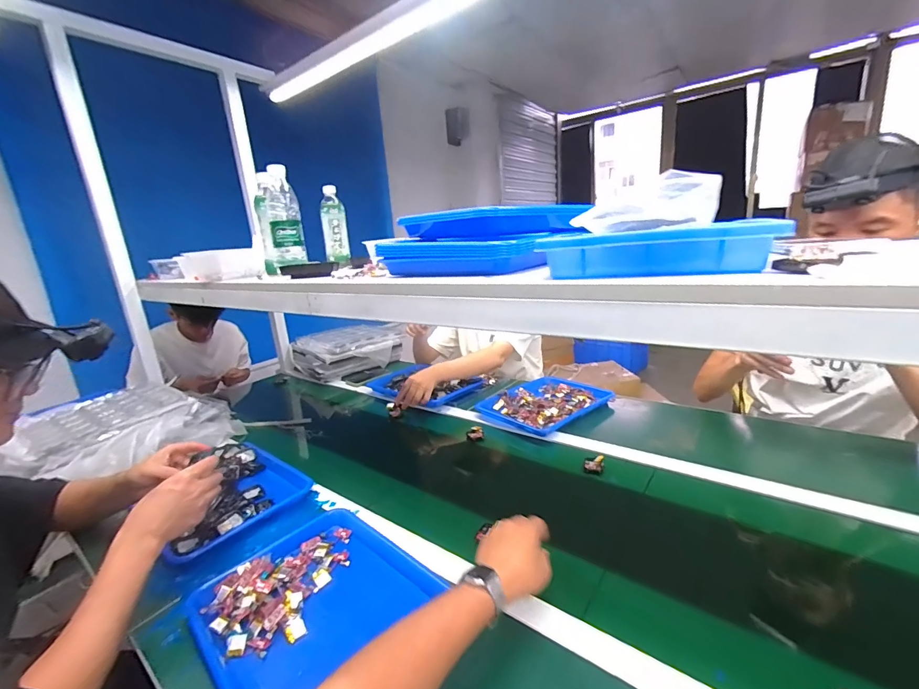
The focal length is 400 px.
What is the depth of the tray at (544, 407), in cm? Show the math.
Opposite edges: (474, 409), (614, 394)
True size ≈ 39.3 cm
Size in pixels = √((614 - 474)² + (409 - 394)²) = 141 px
Distance = focal length × true size / size in pixels = 400 × 39.3 / 141 = 111.5 cm
